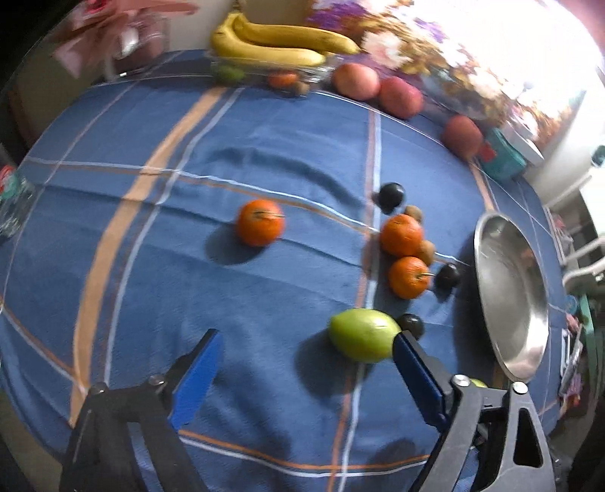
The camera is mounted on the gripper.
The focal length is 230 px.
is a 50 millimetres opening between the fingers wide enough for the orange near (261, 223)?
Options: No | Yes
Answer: Yes
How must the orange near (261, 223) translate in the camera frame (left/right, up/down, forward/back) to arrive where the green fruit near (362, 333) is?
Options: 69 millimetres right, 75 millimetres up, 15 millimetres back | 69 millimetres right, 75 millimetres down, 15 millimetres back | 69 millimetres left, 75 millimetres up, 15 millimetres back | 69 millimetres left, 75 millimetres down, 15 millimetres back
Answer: 69 millimetres right, 75 millimetres down, 15 millimetres back
